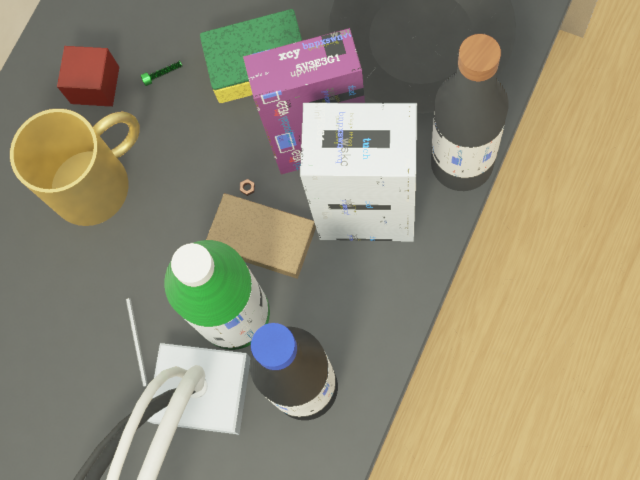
Any idea how far the bolt near (x=160, y=73) is from the cube near (x=88, y=76), in m? Roughly is fine.
0.07
How far is the bolt near (x=160, y=73) from me, looking through this camera, in m? Roughly is fine.
0.99
Estimate the distance from the camera to the sponge near (x=240, y=43). Report lengths in m. Roughly is fine.
0.96
What's the range from the camera to the cube near (x=88, y=76), in m? Roughly is fine.
0.96
I need to know if the point at (x=477, y=0) is closer than 1.7 metres to the camera. Return a boolean.
true
The point at (x=399, y=446) nearer to the lens than the point at (x=182, y=286)? Return a boolean.
false
Camera distance of the point at (x=423, y=469), in m? Roughly is fine.
1.63
farther from camera: the point at (x=291, y=177) or the point at (x=515, y=171)?
point at (x=515, y=171)
